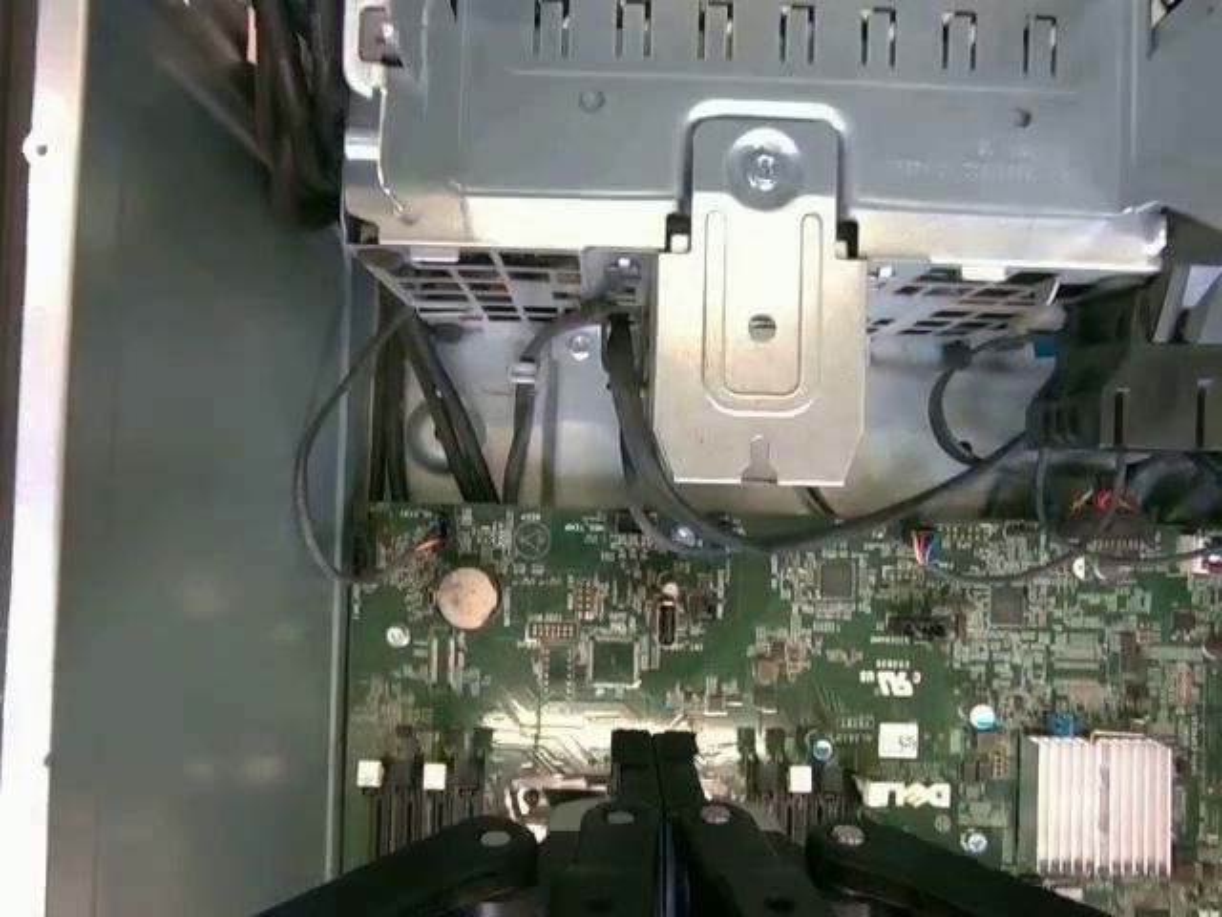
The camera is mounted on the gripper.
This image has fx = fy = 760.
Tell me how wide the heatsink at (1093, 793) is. The width of the heatsink at (1093, 793) is 0.05m.
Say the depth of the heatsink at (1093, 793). The heatsink at (1093, 793) appears at a camera distance of 0.24m.
